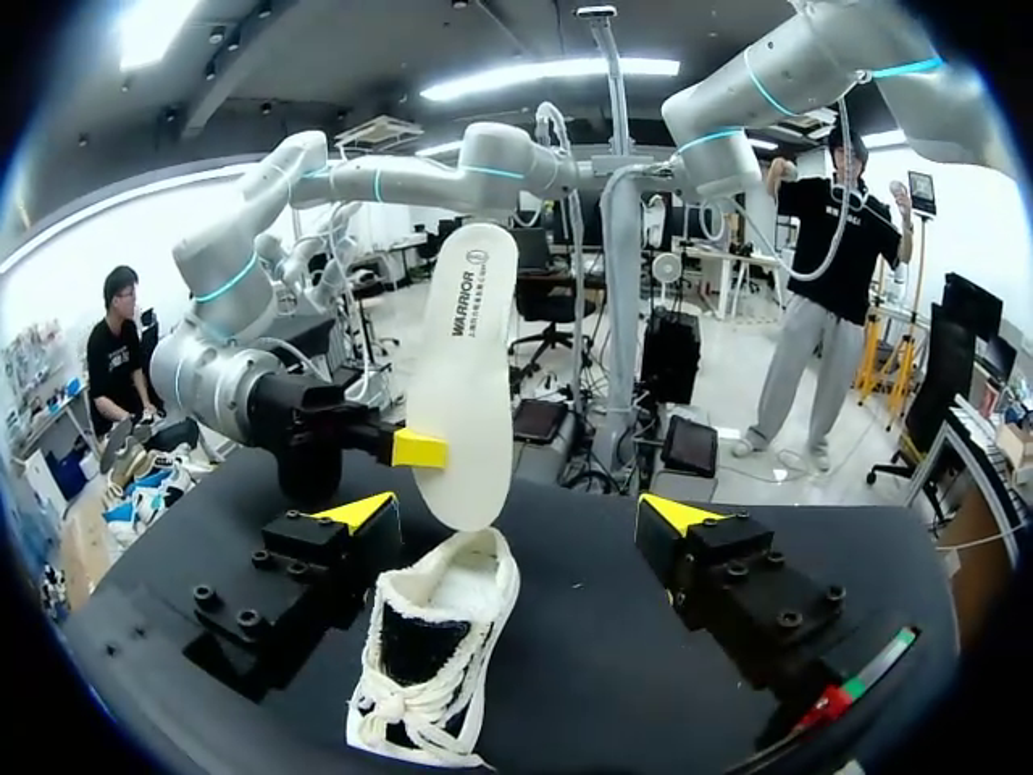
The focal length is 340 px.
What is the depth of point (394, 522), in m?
0.100
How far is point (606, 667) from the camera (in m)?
0.201
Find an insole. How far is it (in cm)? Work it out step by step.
Pixel: (470, 372)
Opposite edges: (412, 376), (508, 378)
Span in pixels = sqrt((508 - 412)^2 + (378 - 376)^2) = 96 px
Real span: about 7.4 cm
Distance from the camera = focal length * real span / span in pixels = 340 * 7.4 / 96 = 26.2 cm
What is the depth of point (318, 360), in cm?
131.8
